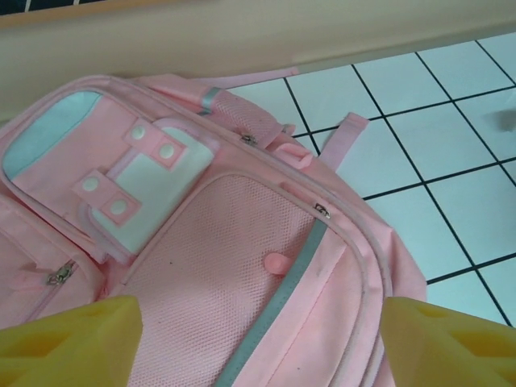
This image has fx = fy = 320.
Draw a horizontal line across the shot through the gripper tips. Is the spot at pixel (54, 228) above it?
yes
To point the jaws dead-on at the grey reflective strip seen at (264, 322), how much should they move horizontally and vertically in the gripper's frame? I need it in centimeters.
0.3 centimetres right, 9.6 centimetres down
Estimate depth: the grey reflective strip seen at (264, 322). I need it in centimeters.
21.0 centimetres
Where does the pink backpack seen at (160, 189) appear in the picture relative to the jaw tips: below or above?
above
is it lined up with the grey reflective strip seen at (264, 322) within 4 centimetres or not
no
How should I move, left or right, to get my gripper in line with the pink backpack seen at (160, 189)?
left
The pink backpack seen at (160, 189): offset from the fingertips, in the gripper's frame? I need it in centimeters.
7.9 centimetres left, 3.7 centimetres down, 16.1 centimetres forward
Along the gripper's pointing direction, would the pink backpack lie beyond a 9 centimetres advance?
yes
